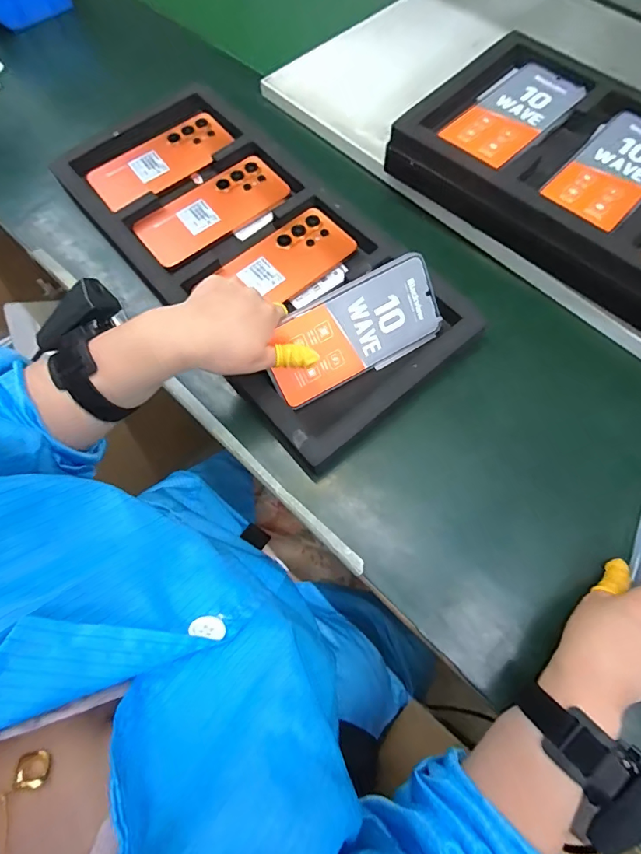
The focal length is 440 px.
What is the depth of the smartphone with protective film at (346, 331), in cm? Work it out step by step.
Opposite edges: (270, 374), (433, 291)
Physical size across the line of sight ~ 16.7 cm
Size in the image = sqrt((433 - 270)**2 + (374 - 291)**2) = 183 px
Depth = focal length * physical size / size in the image = 440 * 16.7 / 183 = 40.2 cm
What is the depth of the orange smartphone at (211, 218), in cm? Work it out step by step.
Opposite edges: (147, 249), (277, 174)
Physical size across the line of sight ~ 16.9 cm
Size in the image = sqrt((277 - 147)**2 + (249 - 174)**2) = 150 px
Depth = focal length * physical size / size in the image = 440 * 16.9 / 150 = 49.6 cm
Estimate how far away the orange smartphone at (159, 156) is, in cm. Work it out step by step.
Opposite edges: (97, 195), (225, 128)
Physical size across the line of sight ~ 17.0 cm
Size in the image = sqrt((225 - 97)**2 + (195 - 128)**2) = 144 px
Depth = focal length * physical size / size in the image = 440 * 17.0 / 144 = 51.9 cm
